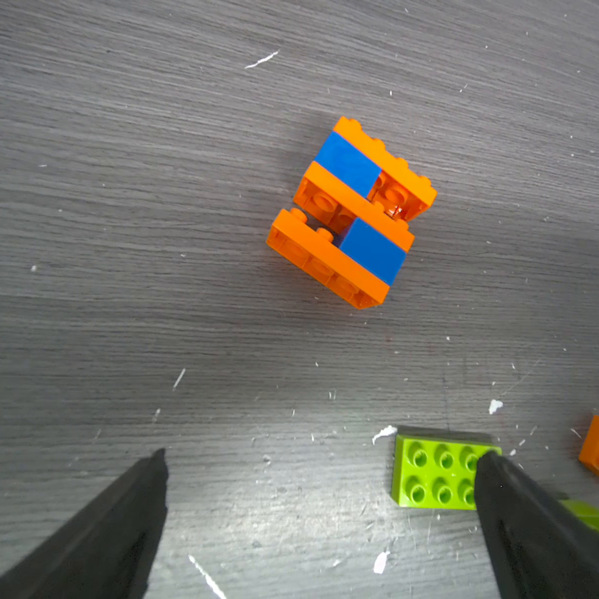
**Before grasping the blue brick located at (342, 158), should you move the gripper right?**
yes

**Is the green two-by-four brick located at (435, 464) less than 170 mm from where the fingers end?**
yes

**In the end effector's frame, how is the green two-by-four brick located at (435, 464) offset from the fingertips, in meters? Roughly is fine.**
right by 0.07 m, down by 0.07 m and forward by 0.06 m

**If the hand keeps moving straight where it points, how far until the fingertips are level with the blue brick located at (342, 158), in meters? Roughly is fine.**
0.11 m

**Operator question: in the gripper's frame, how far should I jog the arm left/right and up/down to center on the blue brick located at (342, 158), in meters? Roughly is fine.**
right by 0.01 m and up by 0.07 m

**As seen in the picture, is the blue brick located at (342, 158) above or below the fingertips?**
above

